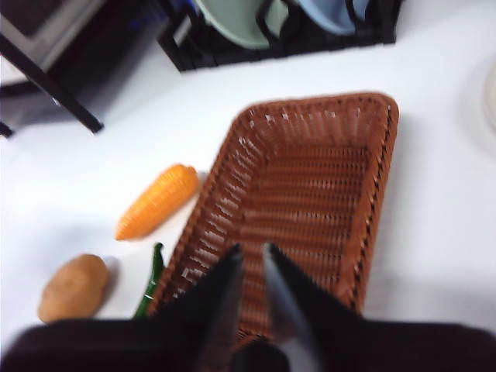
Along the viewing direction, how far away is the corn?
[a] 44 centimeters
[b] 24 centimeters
[a]
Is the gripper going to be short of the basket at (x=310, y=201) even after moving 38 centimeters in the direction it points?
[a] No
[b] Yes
[a]
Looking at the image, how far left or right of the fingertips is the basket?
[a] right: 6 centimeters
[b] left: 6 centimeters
[a]
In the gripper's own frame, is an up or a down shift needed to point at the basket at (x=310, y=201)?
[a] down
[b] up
[a]
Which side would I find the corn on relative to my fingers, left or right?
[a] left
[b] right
[a]
